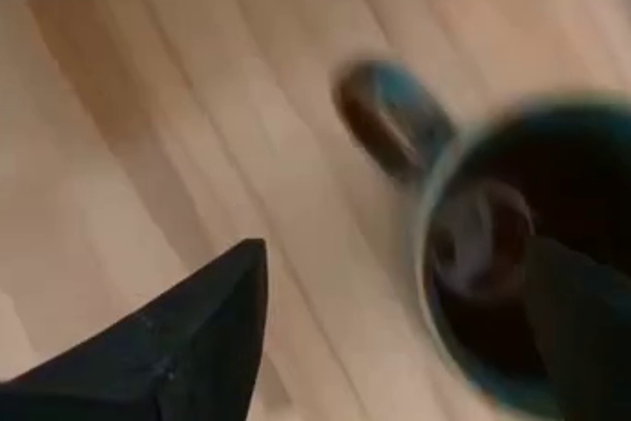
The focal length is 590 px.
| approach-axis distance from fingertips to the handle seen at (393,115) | 17.7 centimetres. |
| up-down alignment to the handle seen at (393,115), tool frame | 2.5 centimetres down. |
